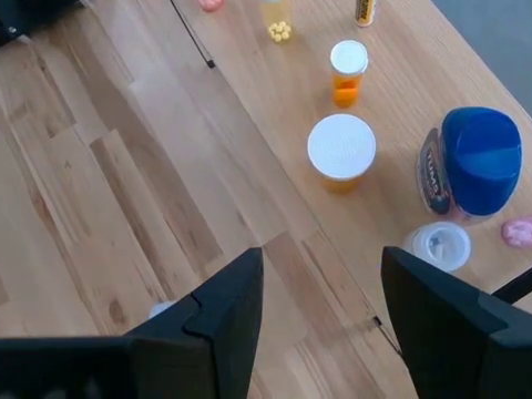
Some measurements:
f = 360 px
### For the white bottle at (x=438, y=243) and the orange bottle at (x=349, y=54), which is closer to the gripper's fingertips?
The white bottle.

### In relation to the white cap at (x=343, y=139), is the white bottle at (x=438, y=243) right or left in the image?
Right.

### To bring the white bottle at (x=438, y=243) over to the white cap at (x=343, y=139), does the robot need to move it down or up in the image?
Up.

